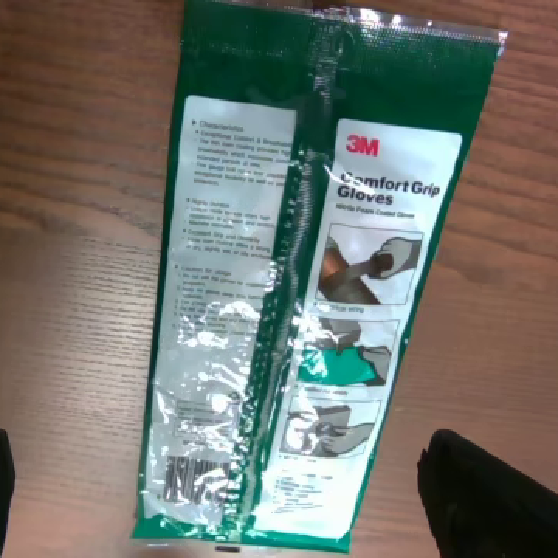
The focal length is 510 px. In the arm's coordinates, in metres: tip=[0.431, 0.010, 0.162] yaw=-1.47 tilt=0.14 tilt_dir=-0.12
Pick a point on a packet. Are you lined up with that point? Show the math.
Packet: at (310, 279)
Going straight down, the gripper lands at: (199, 246)
Gap right in the image ≈ 0.055 m
Gap up in the image ≈ -0.016 m
Image right, in the arm's axes = (cos(yaw), sin(yaw)) = (cos(-1.47), sin(-1.47)) = (0.101, -0.995)
Image up, in the arm's axes = (-sin(yaw), cos(yaw)) = (0.995, 0.101)
Move = gap right × image right + gap up × image up = 0.055 × (0.101, -0.995) + (-0.016) × (0.995, 0.101) = (-0.010, -0.056) m
New position = tip + move = (0.431, 0.010) + (-0.010, -0.056) = (0.421, -0.046) m
Distance to move = √((-0.010)² + (-0.056)²) = 0.057 m
Lined up (within 0.02 m)? 0.057 ≥ 0.02, so no
